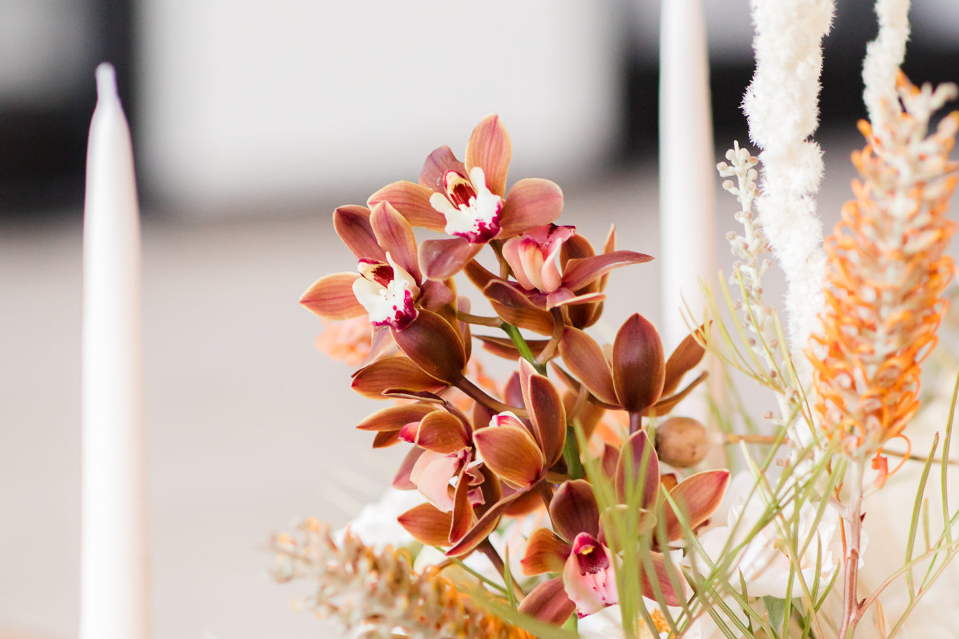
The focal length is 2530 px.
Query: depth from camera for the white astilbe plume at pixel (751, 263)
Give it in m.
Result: 0.970 m.
